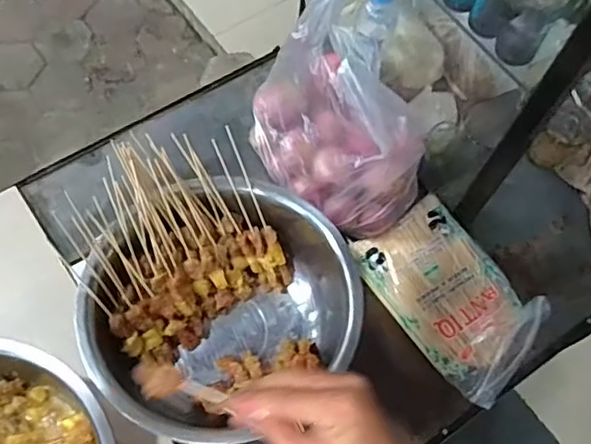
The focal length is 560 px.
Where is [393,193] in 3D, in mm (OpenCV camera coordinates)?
(122, -32, 728)

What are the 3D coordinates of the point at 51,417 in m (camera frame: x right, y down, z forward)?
(-0.271, 0.218, 0.593)

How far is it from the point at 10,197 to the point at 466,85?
673 millimetres

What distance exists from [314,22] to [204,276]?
31.1 centimetres

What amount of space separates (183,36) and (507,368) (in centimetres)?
178.0

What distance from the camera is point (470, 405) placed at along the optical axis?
2.185 ft

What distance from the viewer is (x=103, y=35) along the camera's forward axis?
212.2cm

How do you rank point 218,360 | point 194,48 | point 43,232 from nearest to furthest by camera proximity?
1. point 218,360
2. point 43,232
3. point 194,48

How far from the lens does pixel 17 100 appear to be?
199.6 cm

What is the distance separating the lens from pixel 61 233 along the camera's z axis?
75.5 centimetres

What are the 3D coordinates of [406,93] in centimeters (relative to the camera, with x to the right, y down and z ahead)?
(16.1, -18.3, 86.6)

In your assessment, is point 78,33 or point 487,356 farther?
point 78,33

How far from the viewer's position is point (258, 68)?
0.881 meters

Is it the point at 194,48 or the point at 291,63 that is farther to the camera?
the point at 194,48

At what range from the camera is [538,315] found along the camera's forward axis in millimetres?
693

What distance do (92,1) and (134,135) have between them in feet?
5.987

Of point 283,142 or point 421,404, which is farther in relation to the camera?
point 283,142

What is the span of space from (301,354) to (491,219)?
383 mm

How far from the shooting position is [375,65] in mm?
706

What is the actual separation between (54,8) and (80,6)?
0.094 meters

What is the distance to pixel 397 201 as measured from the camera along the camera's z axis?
0.745 meters

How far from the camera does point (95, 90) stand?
1.993 m

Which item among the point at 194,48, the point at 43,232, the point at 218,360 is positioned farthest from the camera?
the point at 194,48
